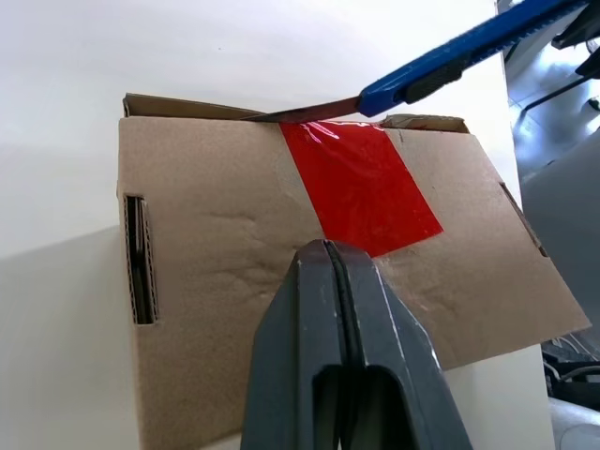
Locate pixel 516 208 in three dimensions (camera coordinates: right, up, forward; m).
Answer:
(0.089, 0.008, 0.150)

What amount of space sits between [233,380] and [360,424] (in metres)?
0.03

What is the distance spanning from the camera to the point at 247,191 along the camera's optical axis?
109 mm

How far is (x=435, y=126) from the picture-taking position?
16.1cm

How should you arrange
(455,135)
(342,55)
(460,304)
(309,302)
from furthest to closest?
(342,55), (455,135), (460,304), (309,302)

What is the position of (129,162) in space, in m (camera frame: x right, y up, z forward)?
(-0.045, 0.018, 0.100)

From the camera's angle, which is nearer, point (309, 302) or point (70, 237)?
point (309, 302)

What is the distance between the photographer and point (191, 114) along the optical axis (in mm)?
120

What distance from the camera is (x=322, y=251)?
94 millimetres

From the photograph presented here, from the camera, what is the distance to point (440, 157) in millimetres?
149

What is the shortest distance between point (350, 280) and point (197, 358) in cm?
3.8

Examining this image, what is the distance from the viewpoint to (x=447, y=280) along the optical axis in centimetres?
11.6

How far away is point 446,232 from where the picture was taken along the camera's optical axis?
0.13m

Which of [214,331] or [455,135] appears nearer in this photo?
[214,331]

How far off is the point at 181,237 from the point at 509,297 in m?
0.11

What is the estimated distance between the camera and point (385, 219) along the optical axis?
123mm

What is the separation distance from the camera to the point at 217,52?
22.3cm

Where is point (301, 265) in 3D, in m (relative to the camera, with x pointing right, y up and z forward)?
(0.001, -0.009, 0.085)

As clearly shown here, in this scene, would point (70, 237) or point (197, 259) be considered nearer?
point (197, 259)

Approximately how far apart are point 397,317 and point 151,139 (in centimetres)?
8.3

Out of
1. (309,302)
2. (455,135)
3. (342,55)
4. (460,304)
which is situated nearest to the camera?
(309,302)

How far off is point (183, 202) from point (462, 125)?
13.2cm
